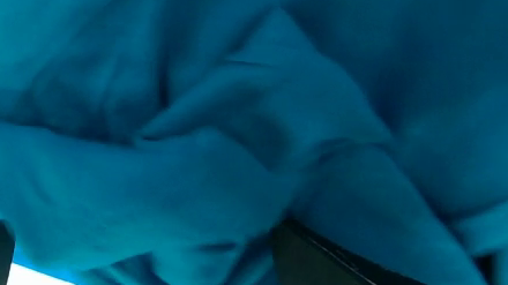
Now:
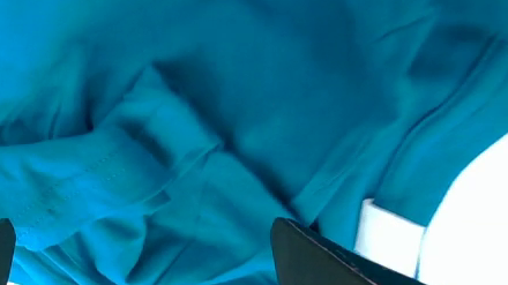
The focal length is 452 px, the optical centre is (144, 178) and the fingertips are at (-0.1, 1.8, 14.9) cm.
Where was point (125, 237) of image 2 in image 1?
[213, 247]
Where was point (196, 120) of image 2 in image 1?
[343, 98]
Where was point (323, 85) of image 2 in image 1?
out of view
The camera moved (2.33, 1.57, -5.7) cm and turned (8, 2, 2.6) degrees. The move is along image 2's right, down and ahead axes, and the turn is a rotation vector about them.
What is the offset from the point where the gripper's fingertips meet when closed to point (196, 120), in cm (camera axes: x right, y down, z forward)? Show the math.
In image 1: (343, 98)
Lens distortion: small
With the camera's turn undone = (343, 98) rotated by (-8, -2, -2.6) degrees = (319, 154)
Disparity in x = 319 - 196 = 123 px
Pixels from centre = 319 - 144 = 175 px
Depth = (focal length * move right - pixels from centre * move ahead) / disparity = (452 * 2.33 - 175 * (-5.7)) / 123 = (1053.16 - (-997.5)) / 123 = 2050.66 / 123 = 16.7 cm
Right of the camera = (x - centre x) * depth / focal length = (196 - 144) * 16.7 / 452 = 1.9 cm
Down from the camera = (y - centre y) * depth / focal length = (120 - 178) * 16.7 / 452 = -2.1 cm
Offset = (right, down, depth) - fingertips = (1.9, -2.1, 16.7) - (-0.1, 1.8, 14.9) = (2.0, -3.9, 1.8) cm
Between the fingers? no
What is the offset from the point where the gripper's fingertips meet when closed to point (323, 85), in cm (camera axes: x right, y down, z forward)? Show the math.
In image 1: out of view, so can't triangulate
Depth by eye ~ 14.6 cm
Right of the camera = (x - centre x) * depth / focal length = (323 - 144) * 14.6 / 452 = 5.8 cm
Down from the camera = (y - centre y) * depth / focal length = (85 - 178) * 14.6 / 452 = -3.0 cm
Offset = (right, down, depth) - fingertips = (5.8, -3.0, 14.6) - (-0.1, 1.8, 14.9) = (5.9, -4.8, -0.3) cm
Between the fingers? no
